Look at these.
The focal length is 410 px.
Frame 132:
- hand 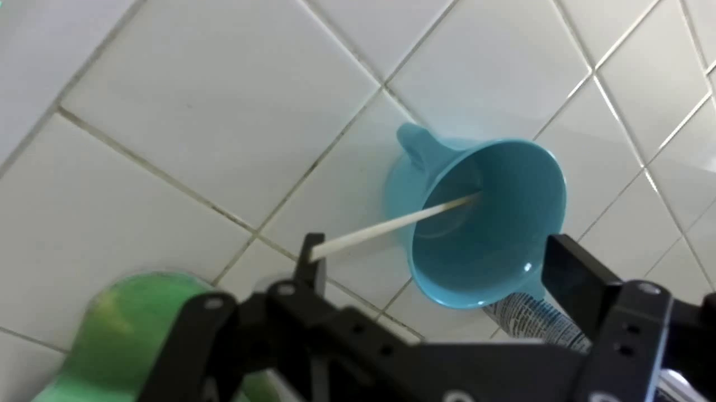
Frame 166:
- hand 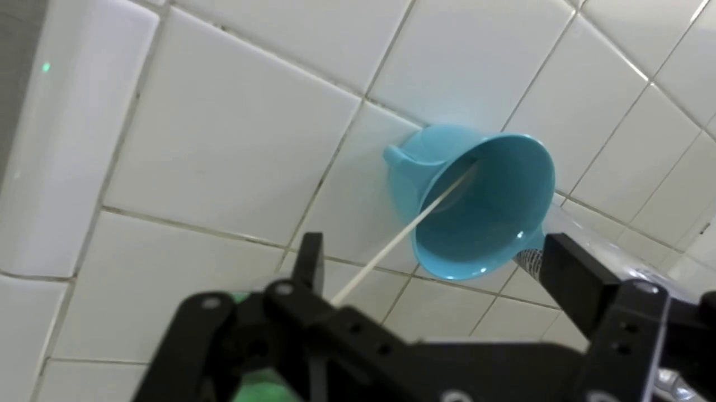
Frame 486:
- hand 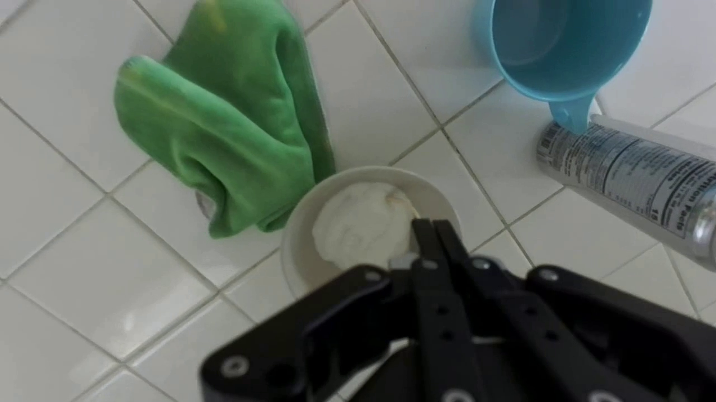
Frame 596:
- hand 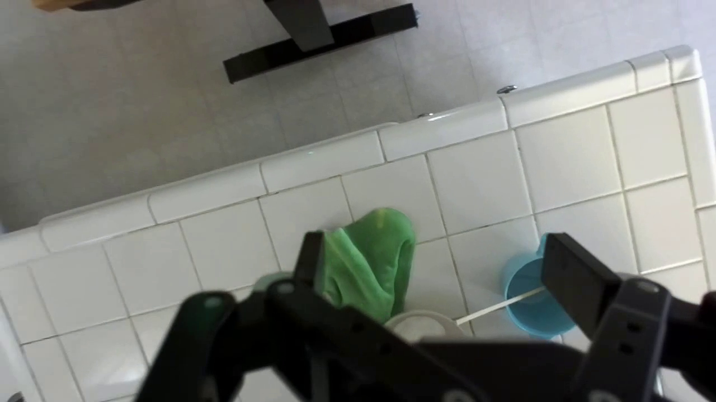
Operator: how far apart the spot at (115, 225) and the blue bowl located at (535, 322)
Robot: 55.0 cm.
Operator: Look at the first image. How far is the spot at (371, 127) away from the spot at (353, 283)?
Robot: 10.7 cm.
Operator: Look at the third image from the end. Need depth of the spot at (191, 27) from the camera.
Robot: 19.8 cm.
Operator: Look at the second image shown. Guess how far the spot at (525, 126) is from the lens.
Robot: 30.7 cm.
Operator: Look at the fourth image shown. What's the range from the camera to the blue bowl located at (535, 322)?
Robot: 49.5 cm.
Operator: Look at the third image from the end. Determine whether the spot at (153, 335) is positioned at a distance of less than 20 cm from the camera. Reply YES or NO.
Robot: NO.
